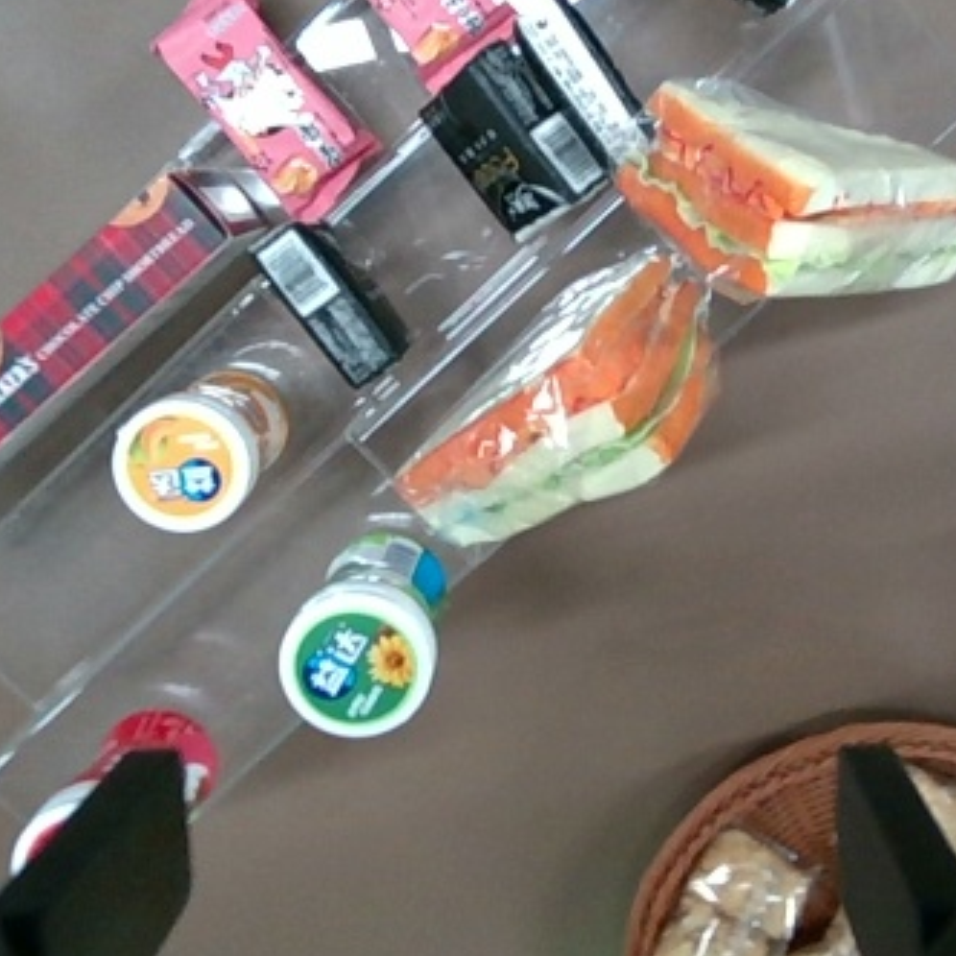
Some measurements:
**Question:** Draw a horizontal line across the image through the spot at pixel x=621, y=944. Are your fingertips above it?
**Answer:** yes

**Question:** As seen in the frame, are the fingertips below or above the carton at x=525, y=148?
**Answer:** below

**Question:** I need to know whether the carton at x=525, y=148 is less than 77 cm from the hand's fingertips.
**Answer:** yes

